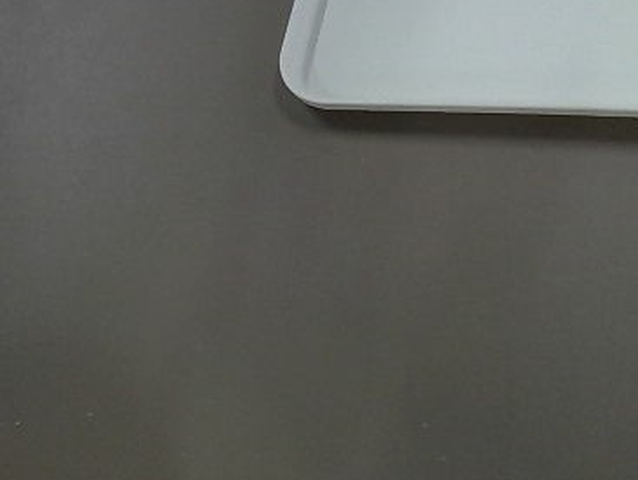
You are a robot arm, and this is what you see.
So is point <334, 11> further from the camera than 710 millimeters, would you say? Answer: No
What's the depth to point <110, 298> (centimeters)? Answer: 42.3 centimeters
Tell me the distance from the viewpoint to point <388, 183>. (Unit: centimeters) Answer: 40.5 centimeters
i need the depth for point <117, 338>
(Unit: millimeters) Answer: 412 millimeters
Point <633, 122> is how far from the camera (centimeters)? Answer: 38.4 centimeters
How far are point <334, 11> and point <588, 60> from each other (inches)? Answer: 5.6 inches
